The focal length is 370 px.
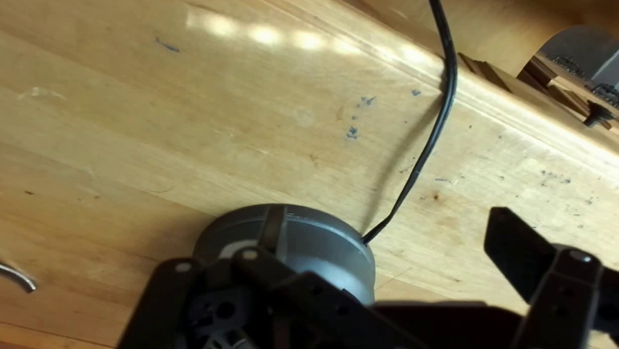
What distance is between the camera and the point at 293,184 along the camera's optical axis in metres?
0.29

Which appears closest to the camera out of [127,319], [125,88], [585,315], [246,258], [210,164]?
[585,315]

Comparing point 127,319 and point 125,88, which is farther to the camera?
point 127,319

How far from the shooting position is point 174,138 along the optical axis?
0.27m

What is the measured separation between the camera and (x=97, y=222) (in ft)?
1.07

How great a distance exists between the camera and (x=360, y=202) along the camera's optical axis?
303 mm

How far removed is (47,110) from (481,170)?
31.2 centimetres

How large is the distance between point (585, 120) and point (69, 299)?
1.809ft

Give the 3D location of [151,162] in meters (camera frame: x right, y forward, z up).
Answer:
(-0.120, 0.284, 0.009)

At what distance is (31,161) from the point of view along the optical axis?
28.7 cm

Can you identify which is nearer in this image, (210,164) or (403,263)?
(210,164)

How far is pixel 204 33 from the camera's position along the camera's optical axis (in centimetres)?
22.3

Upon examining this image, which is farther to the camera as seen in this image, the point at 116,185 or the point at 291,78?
the point at 116,185

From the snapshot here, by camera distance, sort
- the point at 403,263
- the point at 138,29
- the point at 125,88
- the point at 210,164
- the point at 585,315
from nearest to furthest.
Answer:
the point at 585,315 < the point at 138,29 < the point at 125,88 < the point at 210,164 < the point at 403,263

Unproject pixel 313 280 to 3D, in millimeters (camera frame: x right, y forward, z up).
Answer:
(1, 95, -27)

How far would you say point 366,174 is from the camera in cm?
28.5

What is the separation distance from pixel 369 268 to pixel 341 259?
0.04 metres

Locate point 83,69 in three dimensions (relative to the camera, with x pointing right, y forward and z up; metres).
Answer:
(-0.143, 0.240, 0.066)

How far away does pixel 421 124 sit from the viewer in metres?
0.26

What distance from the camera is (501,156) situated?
0.27 metres

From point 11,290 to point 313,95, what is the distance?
1.267 feet

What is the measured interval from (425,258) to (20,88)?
0.34 metres

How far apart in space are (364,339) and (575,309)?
0.05m
